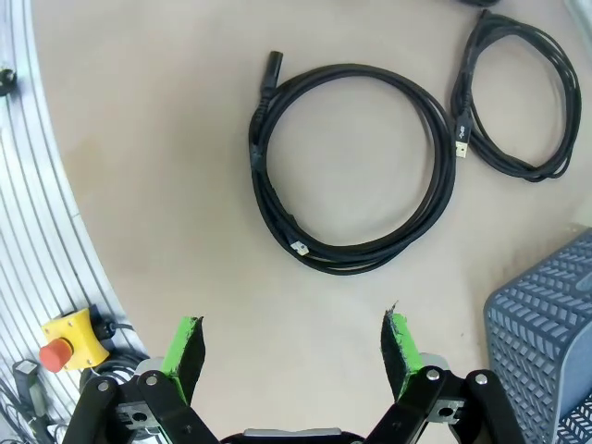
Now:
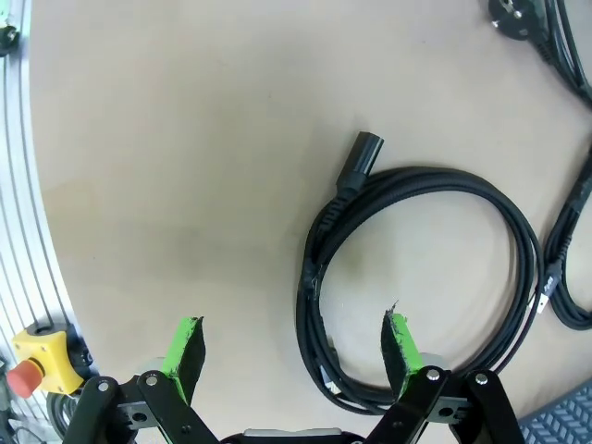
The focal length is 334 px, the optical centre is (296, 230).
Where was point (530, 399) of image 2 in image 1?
[507, 260]
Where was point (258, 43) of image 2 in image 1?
[193, 21]
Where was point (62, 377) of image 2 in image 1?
[90, 350]
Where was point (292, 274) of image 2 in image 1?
[246, 162]
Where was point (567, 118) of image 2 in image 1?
[442, 12]
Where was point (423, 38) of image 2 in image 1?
out of view
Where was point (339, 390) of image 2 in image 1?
[306, 250]
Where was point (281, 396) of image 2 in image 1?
[262, 273]
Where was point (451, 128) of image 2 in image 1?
[338, 39]
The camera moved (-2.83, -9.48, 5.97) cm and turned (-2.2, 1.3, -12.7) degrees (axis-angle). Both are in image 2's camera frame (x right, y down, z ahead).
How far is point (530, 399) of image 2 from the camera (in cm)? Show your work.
Same point in image 1: (507, 260)
Lens distortion: too large to triangulate
Depth ≈ 22.6 cm
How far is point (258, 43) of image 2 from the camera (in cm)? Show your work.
Same point in image 1: (193, 21)
Lens distortion: too large to triangulate
Depth ≈ 16.3 cm
